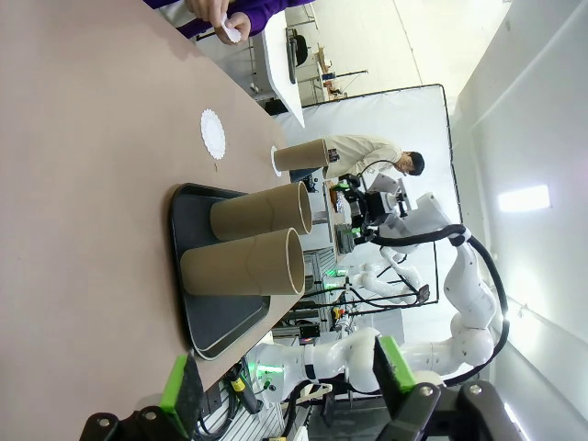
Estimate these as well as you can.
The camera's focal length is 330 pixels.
What does the cup at <264, 264> measure lengthwise (cm)? Format: JSON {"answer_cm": 16.4}
Pick the farther one: the cup at <264, 264> or the black tray. Format: JSON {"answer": "black tray"}
I need the width of the cup at <264, 264>. Use cm. Format: JSON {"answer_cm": 7.0}
Between the black tray at <215, 319> and the cup at <264, 264>, how far is it (cm)? Format: JSON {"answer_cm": 18.5}
